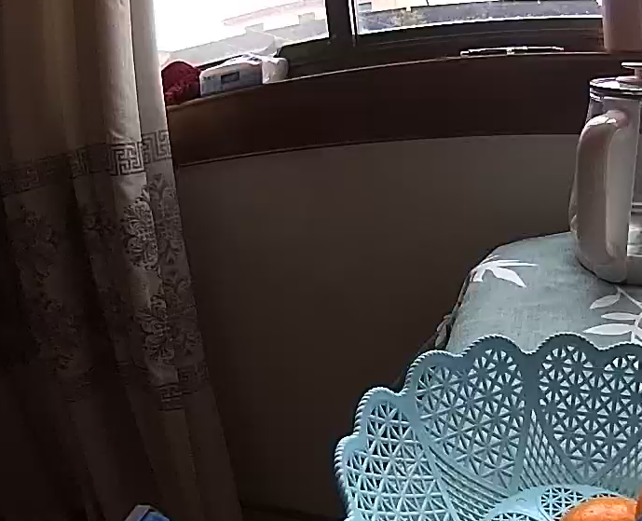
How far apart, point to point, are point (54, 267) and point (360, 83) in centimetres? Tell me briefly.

Around 61.0 centimeters.

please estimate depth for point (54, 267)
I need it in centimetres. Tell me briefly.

96.2 centimeters, roughly.

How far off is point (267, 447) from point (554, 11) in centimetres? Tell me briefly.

Looks like 97.2 centimeters.

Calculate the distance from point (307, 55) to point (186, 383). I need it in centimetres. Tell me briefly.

Roughly 60.4 centimeters in a straight line.

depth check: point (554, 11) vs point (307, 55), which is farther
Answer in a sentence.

That would be point (307, 55).

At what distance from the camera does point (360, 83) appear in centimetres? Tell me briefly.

Close to 82.2 centimeters.

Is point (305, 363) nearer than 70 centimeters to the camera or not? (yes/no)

no

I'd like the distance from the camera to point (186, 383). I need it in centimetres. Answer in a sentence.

I'd say 97.2 centimeters.

